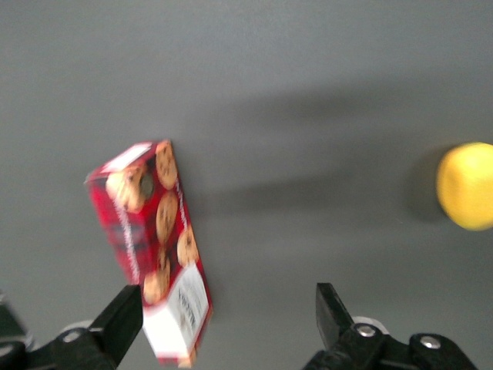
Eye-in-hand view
Would the gripper still be short of the box at (x=149, y=231) after advancing 6cm in the direction it points?
[A] Yes [B] No
A
Is the gripper to the left of the box at (x=149, y=231) in the image?
[A] No [B] Yes
A
